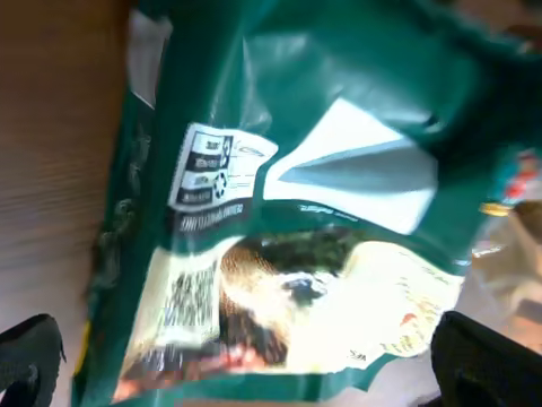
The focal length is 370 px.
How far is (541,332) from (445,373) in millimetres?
171

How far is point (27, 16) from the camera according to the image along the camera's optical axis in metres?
0.12

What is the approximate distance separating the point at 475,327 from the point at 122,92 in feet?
0.46

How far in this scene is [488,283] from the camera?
0.24 m

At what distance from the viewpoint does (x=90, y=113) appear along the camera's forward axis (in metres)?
0.14

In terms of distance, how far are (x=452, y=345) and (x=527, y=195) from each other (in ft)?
0.66

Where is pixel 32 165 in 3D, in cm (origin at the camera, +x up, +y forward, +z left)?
(1.5, 13.9, 9.4)

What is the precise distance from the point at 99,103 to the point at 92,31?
0.03 m

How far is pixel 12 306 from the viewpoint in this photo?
6.31 inches

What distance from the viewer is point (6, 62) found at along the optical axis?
0.400 feet

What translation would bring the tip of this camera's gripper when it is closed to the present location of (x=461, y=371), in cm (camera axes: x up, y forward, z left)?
(-0.4, -1.2, -4.8)

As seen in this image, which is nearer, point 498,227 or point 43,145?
point 43,145

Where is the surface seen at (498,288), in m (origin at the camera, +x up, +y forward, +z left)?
(-0.055, 0.239, -0.145)

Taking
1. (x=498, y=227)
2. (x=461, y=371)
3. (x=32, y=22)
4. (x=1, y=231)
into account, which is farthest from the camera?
(x=498, y=227)

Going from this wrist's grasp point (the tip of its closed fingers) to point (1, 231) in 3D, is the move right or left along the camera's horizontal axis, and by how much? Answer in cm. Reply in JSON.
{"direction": "left", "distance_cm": 10.5}

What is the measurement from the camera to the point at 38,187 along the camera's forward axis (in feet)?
0.47

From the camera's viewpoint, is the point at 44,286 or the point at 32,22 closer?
the point at 32,22

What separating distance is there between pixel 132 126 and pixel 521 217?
24.4cm

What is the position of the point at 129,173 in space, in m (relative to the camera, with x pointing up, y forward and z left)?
(0.013, 0.156, 0.061)

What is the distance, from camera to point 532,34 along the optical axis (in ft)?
0.72

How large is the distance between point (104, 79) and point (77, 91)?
11 mm

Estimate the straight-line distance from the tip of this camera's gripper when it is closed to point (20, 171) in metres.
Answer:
0.11

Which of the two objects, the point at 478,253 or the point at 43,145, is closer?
the point at 43,145

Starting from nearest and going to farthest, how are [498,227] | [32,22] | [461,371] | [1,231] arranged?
[461,371] < [32,22] < [1,231] < [498,227]

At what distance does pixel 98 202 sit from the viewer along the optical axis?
158mm

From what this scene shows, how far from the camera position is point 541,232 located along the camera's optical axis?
24.0 centimetres

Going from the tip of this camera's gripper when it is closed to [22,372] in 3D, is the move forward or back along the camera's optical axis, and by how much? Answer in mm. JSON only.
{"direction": "back", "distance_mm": 21}
